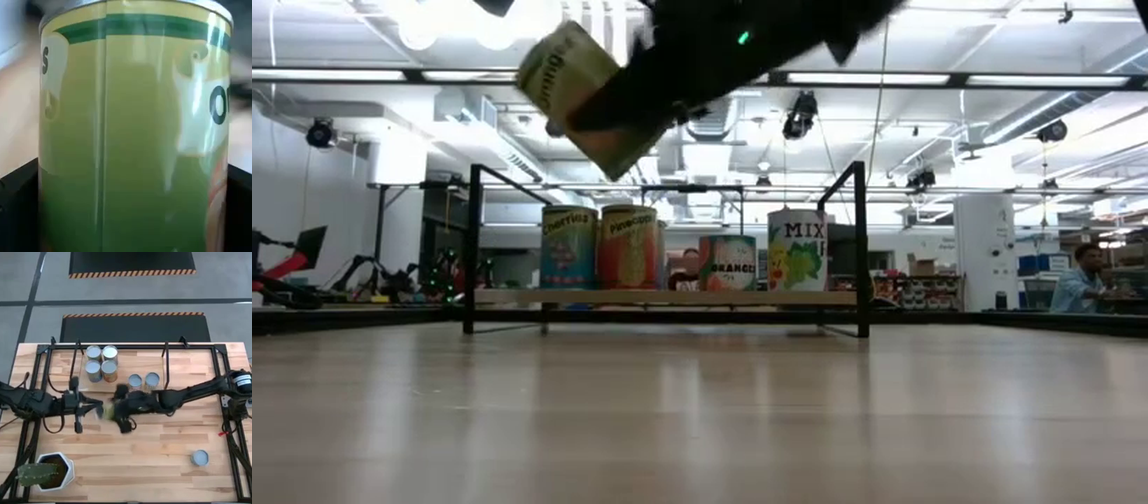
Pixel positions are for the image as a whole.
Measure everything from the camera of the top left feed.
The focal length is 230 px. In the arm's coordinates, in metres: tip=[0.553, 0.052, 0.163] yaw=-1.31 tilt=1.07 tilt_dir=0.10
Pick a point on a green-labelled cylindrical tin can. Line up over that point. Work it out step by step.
Green-labelled cylindrical tin can: pixel (134, 120)
Spot straight below the gripper: (131, 164)
Gap right in the picture: about -0.017 m
Gap up in the picture: about -0.014 m (measured parallel to the ground, though from here the point appears above the landing spot)
Picture right, in the arm's axes = (cos(yaw), sin(yaw)) = (cos(-1.31), sin(-1.31)) = (0.258, -0.966)
Picture up, in the arm's axes = (-sin(yaw), cos(yaw)) = (0.966, 0.258)
Move = gap right * picture right + gap up * picture up = -0.017 * (0.258, -0.966) + (-0.014) * (0.966, 0.258) = (-0.018, 0.013) m
New position = tip + move = (0.553, 0.052) + (-0.018, 0.013) = (0.535, 0.065) m
Length of the move = sqrt((-0.018)^2 + 0.013^2) = 0.022 m
Lined up already (within 0.02 m)? 0.022 >= 0.02, so no
